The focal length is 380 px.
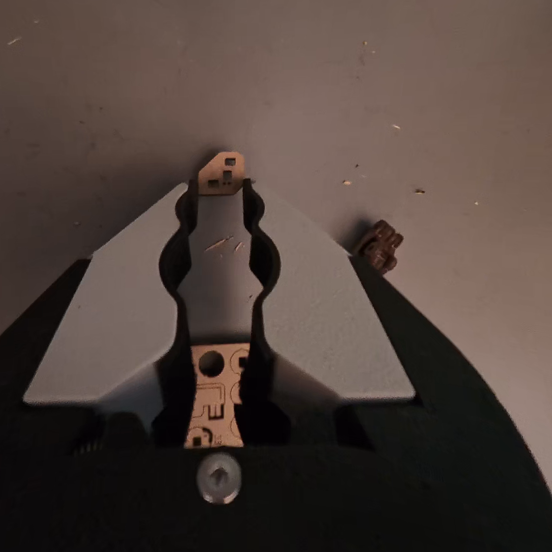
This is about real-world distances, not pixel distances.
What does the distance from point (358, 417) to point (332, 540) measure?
20 millimetres

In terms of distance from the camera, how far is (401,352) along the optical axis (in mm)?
78

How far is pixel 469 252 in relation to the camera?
7.88 inches

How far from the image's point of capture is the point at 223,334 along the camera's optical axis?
0.162 meters

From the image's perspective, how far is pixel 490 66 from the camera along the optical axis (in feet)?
0.653

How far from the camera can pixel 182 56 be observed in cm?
14.7

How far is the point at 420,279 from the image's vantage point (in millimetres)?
192

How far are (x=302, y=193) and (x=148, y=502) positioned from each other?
0.456 feet

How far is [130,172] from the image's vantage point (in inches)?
5.66

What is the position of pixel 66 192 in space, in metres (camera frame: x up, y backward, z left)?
(0.034, -0.136, 0.084)

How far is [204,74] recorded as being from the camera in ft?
0.494

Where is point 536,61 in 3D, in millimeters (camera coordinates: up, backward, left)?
(119, -208, -139)

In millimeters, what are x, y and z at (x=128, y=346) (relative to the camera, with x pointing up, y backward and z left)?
(-13, -72, 29)

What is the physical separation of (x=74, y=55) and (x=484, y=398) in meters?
0.172

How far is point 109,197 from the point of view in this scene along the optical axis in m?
0.142
